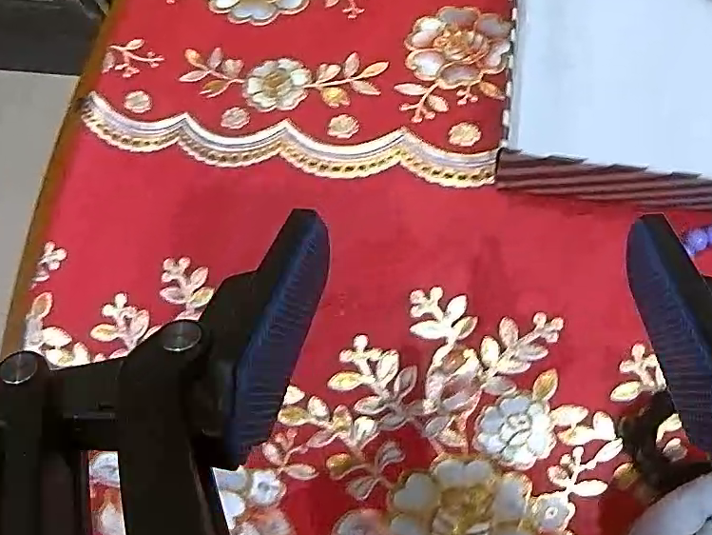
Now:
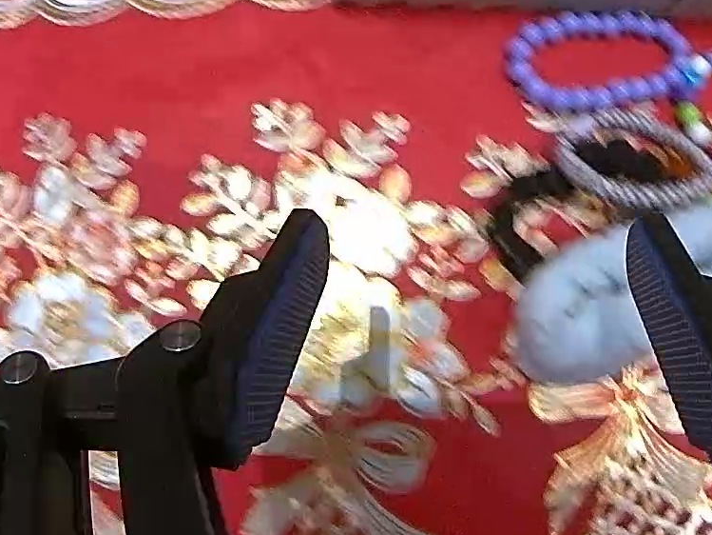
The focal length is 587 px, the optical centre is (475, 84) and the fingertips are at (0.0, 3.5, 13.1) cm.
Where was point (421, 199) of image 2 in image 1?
[569, 402]
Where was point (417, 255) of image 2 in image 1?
[557, 455]
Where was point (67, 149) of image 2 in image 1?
[203, 297]
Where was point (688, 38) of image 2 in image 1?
out of view
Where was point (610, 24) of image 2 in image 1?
out of view
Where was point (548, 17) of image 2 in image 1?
out of view
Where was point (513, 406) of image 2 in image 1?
out of view
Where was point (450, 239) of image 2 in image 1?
[590, 441]
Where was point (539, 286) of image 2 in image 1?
[669, 503]
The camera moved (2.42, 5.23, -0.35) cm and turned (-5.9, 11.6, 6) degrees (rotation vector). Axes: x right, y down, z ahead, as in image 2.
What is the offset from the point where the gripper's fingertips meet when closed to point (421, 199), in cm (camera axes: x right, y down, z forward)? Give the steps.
In image 1: (569, 402)
Lens distortion: too large to triangulate
Estimated depth ≈ 20.9 cm
Right of the camera = (x − centre x) × depth ÷ focal length = (421 − 475) × 20.9 ÷ 587 = -1.9 cm
Down from the camera = (y − centre y) × depth ÷ focal length = (199 − 84) × 20.9 ÷ 587 = 4.1 cm
From the fingertips = (right, down, depth) − fingertips = (-1.9, 4.1, 20.9) − (0.0, 3.5, 13.1) = (-1.9, 0.6, 7.8) cm
Between the fingers? no
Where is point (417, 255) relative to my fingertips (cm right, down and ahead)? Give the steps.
In image 1: (557, 455)
Lens distortion: too large to triangulate
Estimated depth ≈ 20.0 cm
Right of the camera ≈ -2.0 cm
Down from the camera ≈ 6.0 cm
From the fingertips = (right, down, depth) − fingertips = (-2.0, 6.0, 20.0) − (0.0, 3.5, 13.1) = (-2.0, 2.5, 6.9) cm
Between the fingers? no
